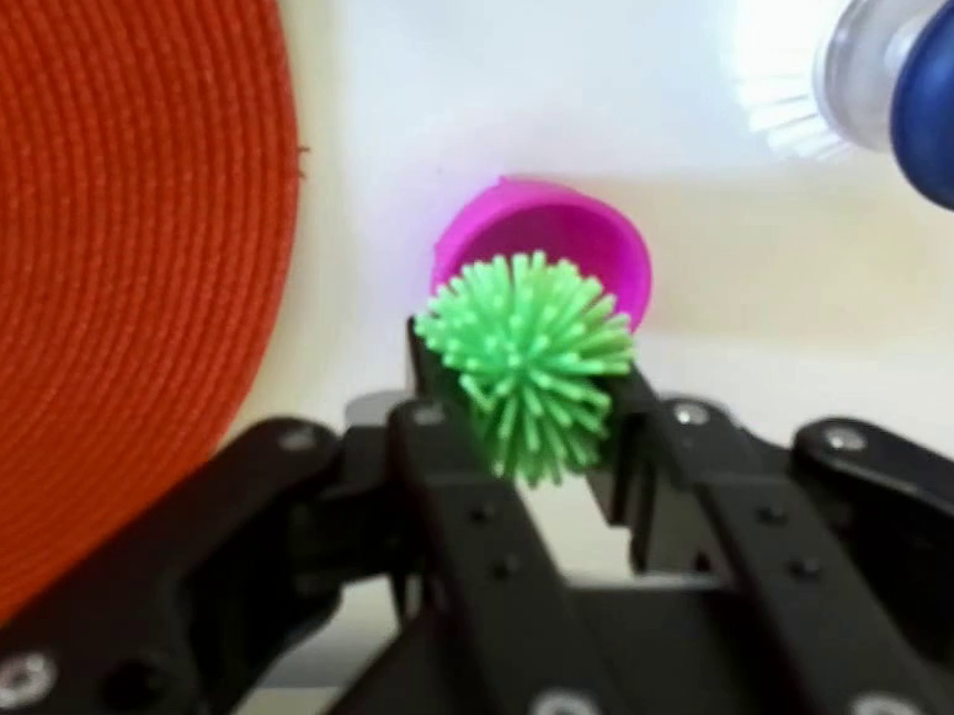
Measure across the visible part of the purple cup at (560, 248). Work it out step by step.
Real size: about 5.8 cm
Endpoints: (445, 227), (650, 266)
Size in the image = sqrt((650 - 445)^2 + (266 - 227)^2) = 209 px
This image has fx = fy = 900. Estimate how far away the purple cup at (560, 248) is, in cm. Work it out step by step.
Depth = focal length * real size / size in the image = 900 * 5.8 / 209 = 25.0 cm
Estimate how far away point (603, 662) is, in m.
0.075
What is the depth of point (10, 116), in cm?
24.3
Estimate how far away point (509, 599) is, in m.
0.084
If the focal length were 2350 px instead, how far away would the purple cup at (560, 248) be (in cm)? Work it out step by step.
Depth = focal length * real size / size in the image = 2350 * 5.8 / 209 = 65.2 cm
